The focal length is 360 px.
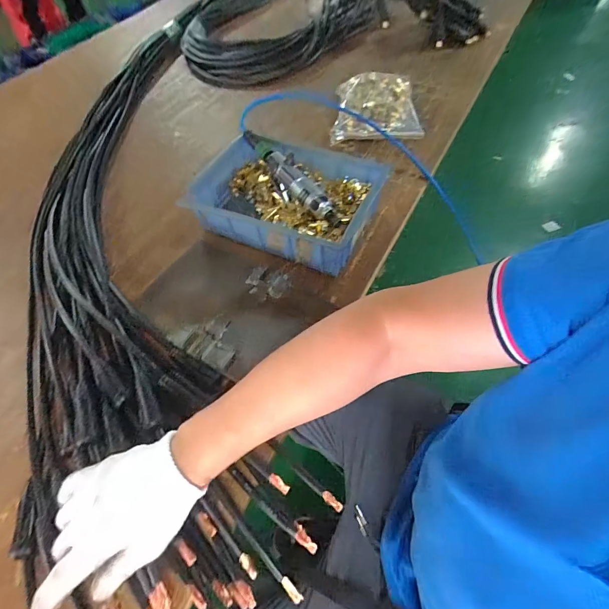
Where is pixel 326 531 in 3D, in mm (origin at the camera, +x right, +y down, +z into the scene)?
(36, 374, 588)

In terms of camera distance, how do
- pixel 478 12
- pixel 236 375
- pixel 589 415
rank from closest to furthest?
pixel 589 415 → pixel 236 375 → pixel 478 12

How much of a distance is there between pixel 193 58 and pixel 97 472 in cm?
106.1

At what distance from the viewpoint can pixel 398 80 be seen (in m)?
0.793

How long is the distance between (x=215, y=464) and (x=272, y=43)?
0.987 metres

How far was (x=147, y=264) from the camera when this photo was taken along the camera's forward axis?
62.7 centimetres

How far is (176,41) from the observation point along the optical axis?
3.415 feet

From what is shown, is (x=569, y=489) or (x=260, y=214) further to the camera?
(x=260, y=214)

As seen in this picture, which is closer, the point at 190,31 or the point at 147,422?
the point at 147,422

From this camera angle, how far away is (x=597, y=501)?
0.683 feet

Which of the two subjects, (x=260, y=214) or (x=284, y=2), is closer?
(x=260, y=214)

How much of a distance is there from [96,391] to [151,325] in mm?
119

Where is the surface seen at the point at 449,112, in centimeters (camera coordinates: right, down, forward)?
(35.3, -46.6, 86.7)

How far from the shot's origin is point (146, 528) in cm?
33.4

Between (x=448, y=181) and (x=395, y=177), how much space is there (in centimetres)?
117.1

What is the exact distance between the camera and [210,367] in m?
0.483

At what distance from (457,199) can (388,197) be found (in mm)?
1341

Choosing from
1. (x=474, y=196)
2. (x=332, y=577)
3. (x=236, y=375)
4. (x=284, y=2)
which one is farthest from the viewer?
(x=474, y=196)

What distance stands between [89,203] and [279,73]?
60.6cm

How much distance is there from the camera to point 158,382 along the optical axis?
442 millimetres

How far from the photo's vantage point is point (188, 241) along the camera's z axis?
0.626 m

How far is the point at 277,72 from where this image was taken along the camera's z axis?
3.109 feet

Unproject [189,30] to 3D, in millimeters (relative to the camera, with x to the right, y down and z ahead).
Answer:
(-329, -785, 1023)
